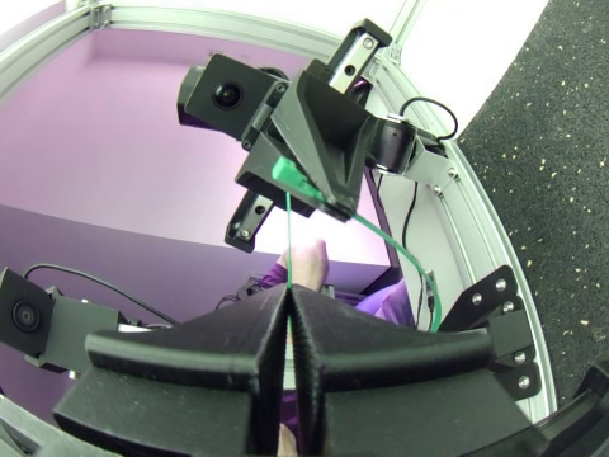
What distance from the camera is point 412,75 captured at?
0.54 meters

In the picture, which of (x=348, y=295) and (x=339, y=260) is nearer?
(x=339, y=260)

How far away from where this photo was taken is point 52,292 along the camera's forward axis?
0.395 feet

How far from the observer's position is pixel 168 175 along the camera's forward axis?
1415 mm

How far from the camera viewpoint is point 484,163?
13.69 inches

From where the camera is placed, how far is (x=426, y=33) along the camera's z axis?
48.3 centimetres

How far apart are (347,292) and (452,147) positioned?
4.814ft

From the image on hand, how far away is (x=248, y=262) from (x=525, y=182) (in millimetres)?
1289

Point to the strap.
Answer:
(288,222)

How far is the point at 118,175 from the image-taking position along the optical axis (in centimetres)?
130.1

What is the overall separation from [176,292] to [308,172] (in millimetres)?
1708

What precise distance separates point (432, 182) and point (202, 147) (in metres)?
1.50

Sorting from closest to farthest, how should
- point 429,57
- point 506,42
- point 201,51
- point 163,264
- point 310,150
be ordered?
1. point 310,150
2. point 506,42
3. point 429,57
4. point 163,264
5. point 201,51

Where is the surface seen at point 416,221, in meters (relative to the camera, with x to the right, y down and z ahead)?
(0.205, -0.011, 0.500)

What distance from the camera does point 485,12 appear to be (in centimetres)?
31.7

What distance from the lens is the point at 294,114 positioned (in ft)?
0.39

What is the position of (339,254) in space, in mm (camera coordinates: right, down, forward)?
(186, 139, 1526)

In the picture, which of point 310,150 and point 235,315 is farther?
point 310,150
